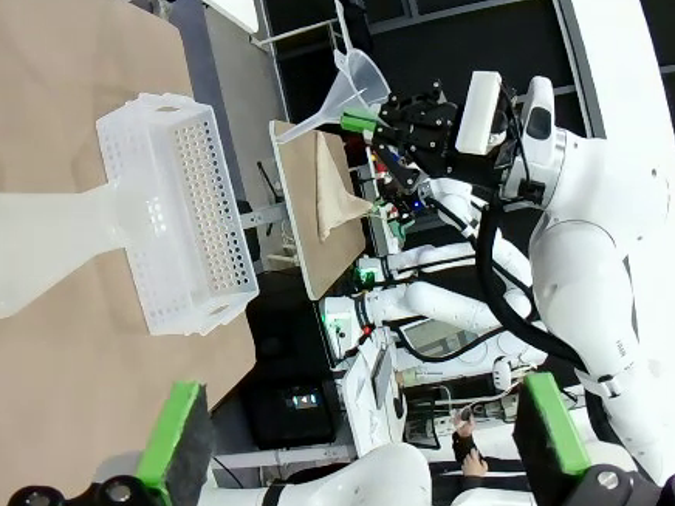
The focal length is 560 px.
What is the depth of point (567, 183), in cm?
52.2
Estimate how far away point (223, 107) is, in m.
3.48
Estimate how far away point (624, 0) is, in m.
3.90
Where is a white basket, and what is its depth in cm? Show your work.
Pixel: (146, 141)
Opposite edges: (148, 95), (207, 331)
Apparent size = √((207 - 148)² + (331 - 95)²) = 243 px
True size ≈ 28.8 cm
Depth = focal length · true size / apparent size = 560 · 28.8 / 243 = 66.4 cm
